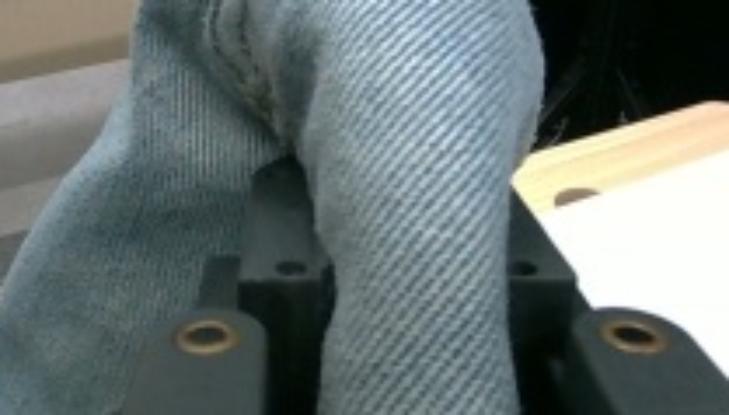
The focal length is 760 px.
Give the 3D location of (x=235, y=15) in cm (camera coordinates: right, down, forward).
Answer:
(-1.7, -2.5, 9.6)

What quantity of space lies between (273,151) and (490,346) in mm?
51

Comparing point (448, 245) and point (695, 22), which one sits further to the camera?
point (695, 22)

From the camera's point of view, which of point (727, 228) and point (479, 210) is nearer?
point (479, 210)

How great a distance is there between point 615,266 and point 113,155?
0.476m

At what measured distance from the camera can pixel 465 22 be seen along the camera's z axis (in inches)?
3.26

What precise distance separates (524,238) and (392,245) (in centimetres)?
2.0

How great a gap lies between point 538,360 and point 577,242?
1.658 feet

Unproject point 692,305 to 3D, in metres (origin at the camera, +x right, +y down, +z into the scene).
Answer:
(0.213, 0.063, 0.513)

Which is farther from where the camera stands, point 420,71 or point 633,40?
point 633,40

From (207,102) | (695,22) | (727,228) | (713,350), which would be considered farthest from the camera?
(695,22)

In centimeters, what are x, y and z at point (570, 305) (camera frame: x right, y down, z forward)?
(2.2, 1.0, 8.3)

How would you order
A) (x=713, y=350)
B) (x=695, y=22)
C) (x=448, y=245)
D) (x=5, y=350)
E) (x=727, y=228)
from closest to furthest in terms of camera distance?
1. (x=448, y=245)
2. (x=5, y=350)
3. (x=713, y=350)
4. (x=727, y=228)
5. (x=695, y=22)

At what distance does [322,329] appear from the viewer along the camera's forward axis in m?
0.080

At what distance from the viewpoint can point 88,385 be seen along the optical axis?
0.448ft

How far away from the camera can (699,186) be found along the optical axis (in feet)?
2.099

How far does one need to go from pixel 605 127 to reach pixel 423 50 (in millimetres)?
1676

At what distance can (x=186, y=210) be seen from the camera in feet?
0.393

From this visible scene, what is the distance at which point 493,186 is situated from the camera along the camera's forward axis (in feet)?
0.260

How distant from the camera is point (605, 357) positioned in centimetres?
7.2

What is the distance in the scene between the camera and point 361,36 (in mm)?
82

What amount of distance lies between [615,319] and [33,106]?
2408mm

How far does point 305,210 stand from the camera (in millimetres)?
92
